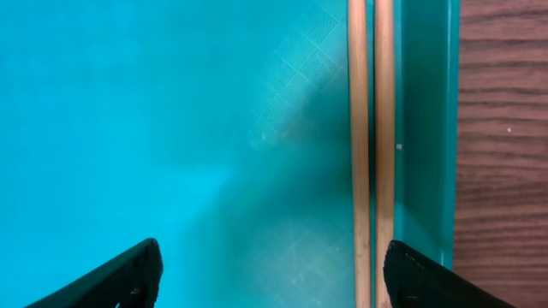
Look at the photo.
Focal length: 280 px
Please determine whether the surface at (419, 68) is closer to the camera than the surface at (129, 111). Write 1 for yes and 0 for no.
1
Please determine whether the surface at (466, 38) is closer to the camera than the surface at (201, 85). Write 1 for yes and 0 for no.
1
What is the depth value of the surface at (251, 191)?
Depth: 5.2in.
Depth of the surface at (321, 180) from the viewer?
Close to 4.9in.
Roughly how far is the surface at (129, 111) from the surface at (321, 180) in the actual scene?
About 4.0in apart.
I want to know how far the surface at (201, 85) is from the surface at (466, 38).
That's roughly 4.4in.
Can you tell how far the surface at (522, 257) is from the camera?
I'd say 4.5in.
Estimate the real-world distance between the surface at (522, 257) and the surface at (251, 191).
I get 4.6in.
